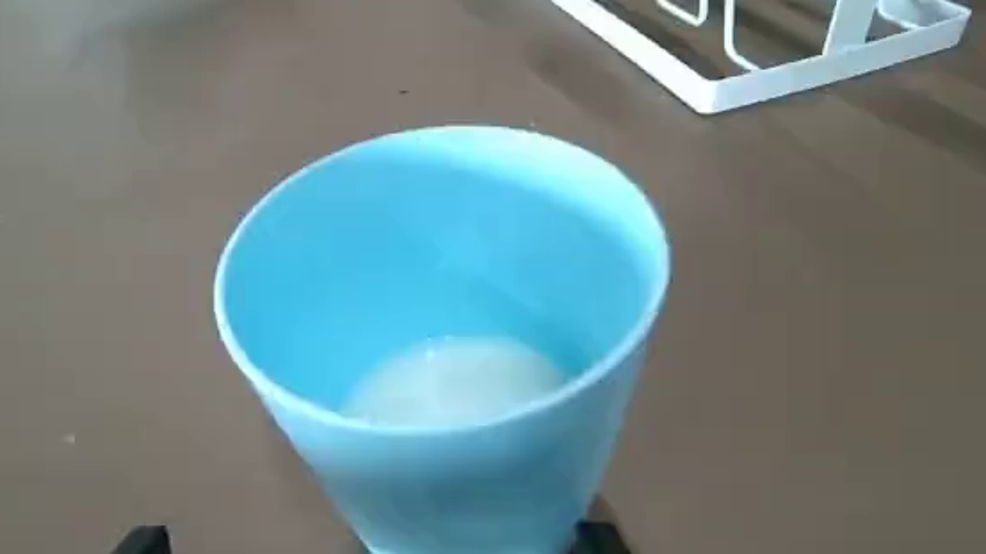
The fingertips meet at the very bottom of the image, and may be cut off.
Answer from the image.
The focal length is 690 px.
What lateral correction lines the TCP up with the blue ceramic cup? right 1.5cm
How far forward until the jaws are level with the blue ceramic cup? roughly 2.3cm
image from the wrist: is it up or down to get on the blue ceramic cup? up
